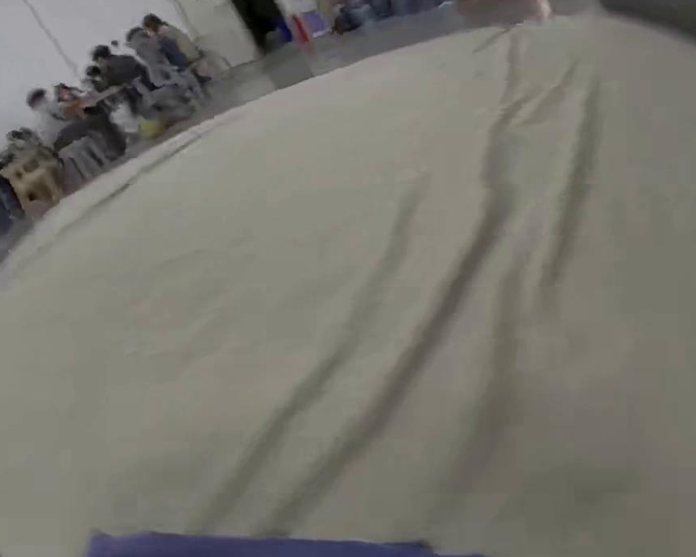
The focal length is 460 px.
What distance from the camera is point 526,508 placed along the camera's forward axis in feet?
0.706

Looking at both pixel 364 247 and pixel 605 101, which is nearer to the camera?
pixel 364 247

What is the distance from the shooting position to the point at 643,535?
0.180 metres

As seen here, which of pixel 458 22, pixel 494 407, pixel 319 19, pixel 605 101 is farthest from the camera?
pixel 319 19

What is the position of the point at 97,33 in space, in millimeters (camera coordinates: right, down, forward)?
(-3575, -4062, 5889)

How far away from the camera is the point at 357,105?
2.948 ft

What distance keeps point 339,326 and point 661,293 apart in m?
0.261

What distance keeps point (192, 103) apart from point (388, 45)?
2158mm

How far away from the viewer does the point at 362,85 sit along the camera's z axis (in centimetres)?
102.5

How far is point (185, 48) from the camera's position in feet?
15.741

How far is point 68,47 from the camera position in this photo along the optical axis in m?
5.932

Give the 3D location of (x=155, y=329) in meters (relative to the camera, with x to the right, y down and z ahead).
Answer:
(-0.222, 0.054, 0.498)

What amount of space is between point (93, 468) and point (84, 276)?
1.692 feet

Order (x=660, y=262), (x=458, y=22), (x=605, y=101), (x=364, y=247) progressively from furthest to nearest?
1. (x=458, y=22)
2. (x=605, y=101)
3. (x=364, y=247)
4. (x=660, y=262)

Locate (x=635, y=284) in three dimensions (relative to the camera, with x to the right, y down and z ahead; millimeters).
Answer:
(220, -7, 314)

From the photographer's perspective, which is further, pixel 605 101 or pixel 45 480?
pixel 605 101

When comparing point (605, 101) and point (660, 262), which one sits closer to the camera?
point (660, 262)

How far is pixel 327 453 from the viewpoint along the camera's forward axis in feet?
0.934

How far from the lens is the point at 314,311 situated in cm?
41.4

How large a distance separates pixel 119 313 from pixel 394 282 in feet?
1.277

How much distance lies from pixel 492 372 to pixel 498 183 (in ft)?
0.857

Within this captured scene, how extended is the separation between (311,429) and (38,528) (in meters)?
0.287

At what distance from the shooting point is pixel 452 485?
0.240m
